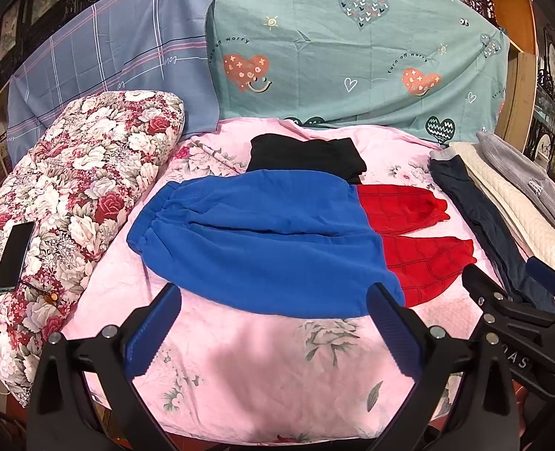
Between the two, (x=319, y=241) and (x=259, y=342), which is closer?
(x=259, y=342)

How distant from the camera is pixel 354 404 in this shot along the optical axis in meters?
0.182

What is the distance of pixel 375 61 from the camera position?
1.767 feet

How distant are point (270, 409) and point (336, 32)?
33.72 inches

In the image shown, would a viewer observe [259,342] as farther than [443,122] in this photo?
No

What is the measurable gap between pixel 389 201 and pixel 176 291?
1.555ft

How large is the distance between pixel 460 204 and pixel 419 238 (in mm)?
231

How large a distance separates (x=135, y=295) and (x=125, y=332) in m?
0.294

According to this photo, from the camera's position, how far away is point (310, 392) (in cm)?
20.0

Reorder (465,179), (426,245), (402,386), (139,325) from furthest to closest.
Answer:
(465,179)
(426,245)
(402,386)
(139,325)

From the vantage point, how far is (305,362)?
0.756 feet

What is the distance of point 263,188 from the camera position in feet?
1.477

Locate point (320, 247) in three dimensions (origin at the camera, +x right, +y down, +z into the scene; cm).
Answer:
(6.8, 3.4, 35.4)

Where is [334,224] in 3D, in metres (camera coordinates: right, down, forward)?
(0.099, -0.001, 0.386)

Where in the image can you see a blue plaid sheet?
[118,51]

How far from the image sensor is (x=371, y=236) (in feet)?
1.216

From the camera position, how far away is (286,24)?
474 millimetres

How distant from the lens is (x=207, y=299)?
29.9cm
